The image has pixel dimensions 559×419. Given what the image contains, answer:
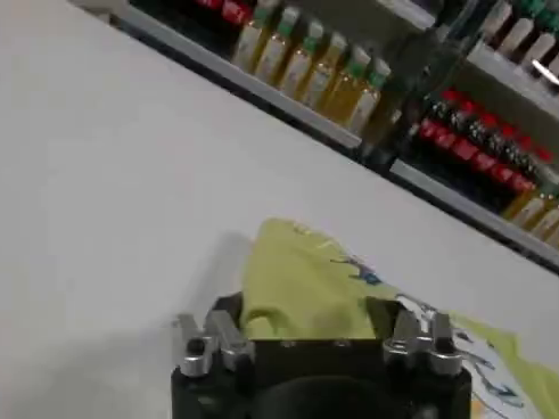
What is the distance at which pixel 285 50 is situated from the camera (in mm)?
1017

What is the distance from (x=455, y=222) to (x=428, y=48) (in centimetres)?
54.3

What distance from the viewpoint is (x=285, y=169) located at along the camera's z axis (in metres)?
0.43

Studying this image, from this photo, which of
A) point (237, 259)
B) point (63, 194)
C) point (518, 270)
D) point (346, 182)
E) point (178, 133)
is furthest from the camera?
point (518, 270)

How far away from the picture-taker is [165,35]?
0.99m

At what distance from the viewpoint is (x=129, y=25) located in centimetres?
122.3

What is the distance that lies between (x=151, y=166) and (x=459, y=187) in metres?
1.08

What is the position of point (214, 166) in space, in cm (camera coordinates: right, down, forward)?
(-6.1, -4.0, 35.3)

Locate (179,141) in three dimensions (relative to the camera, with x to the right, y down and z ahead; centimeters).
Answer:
(-9.5, -6.4, 35.8)

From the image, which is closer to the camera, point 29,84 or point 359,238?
point 29,84

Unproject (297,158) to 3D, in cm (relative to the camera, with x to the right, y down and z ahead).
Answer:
(2.3, -6.5, 48.1)

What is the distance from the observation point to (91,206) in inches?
9.14

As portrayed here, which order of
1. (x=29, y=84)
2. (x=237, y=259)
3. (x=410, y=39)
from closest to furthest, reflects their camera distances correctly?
(x=237, y=259) < (x=29, y=84) < (x=410, y=39)

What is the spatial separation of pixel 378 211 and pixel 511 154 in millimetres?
856

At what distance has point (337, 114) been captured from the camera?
3.535 ft

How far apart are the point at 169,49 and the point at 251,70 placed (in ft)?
1.09

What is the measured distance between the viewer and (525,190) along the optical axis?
1.13m

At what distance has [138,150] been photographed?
30.9 centimetres

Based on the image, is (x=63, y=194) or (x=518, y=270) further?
(x=518, y=270)

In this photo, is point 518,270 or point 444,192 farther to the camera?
point 444,192

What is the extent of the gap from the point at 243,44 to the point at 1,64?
78.0cm

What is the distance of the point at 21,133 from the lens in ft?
0.83

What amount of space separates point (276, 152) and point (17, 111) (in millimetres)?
264
